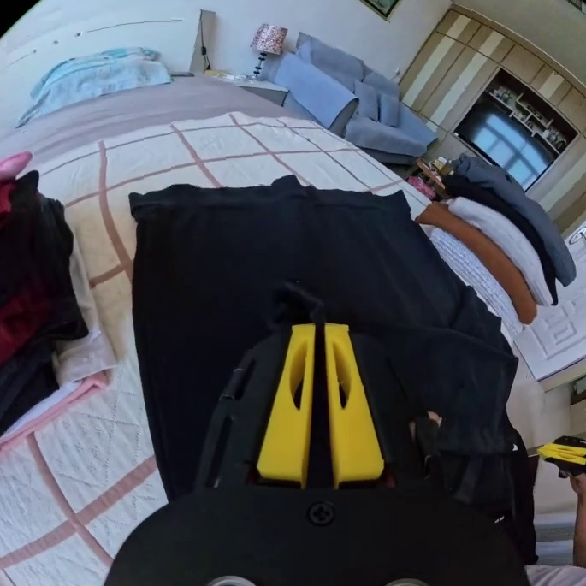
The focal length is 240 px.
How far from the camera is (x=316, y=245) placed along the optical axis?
0.342 meters

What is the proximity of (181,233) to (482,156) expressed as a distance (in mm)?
3749

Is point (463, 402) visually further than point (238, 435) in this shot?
Yes

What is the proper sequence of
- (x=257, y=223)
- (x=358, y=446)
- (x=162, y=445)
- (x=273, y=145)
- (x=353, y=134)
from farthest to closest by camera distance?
(x=353, y=134) > (x=273, y=145) > (x=257, y=223) > (x=162, y=445) > (x=358, y=446)

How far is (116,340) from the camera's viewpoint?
0.194 m

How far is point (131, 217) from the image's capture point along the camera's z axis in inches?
11.40

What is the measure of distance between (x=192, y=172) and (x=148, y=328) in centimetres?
31.6

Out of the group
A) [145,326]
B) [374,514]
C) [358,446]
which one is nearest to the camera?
[374,514]

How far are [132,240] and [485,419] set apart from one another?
0.545 metres

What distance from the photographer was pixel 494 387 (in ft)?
0.933

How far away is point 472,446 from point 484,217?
0.426 m

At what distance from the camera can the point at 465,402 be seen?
0.822 feet

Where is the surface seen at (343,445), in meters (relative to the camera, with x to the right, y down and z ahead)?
(0.015, 0.045, 0.061)

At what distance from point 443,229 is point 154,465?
2.017 ft

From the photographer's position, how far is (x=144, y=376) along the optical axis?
0.177m

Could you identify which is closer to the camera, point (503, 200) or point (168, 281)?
point (168, 281)

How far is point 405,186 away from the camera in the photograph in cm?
68.8

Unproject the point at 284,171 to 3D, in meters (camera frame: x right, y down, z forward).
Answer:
(-0.021, -0.257, 0.480)

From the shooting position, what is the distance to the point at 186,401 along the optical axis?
0.176 metres

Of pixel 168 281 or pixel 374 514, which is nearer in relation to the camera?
pixel 374 514

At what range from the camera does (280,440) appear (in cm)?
6.4

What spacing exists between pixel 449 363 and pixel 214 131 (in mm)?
715

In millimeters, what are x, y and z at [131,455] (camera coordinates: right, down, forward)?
(-136, 124, 140)
